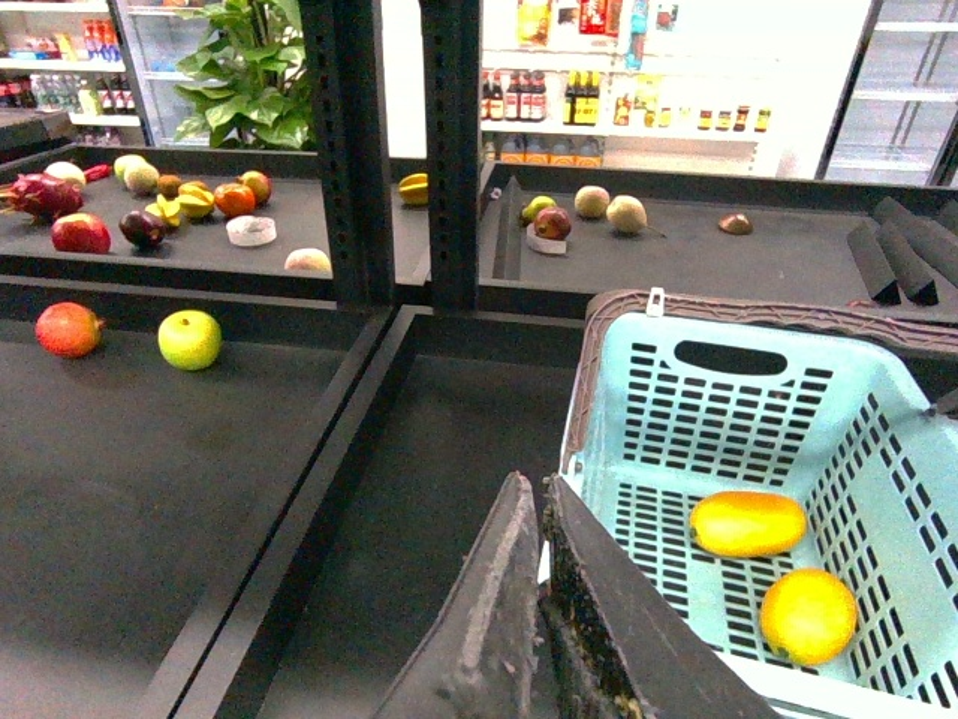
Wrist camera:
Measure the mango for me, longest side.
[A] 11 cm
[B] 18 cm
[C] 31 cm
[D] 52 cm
[A]
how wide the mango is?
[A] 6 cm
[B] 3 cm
[A]
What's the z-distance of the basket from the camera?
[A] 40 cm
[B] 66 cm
[B]
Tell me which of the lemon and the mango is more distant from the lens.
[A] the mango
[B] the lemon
[A]
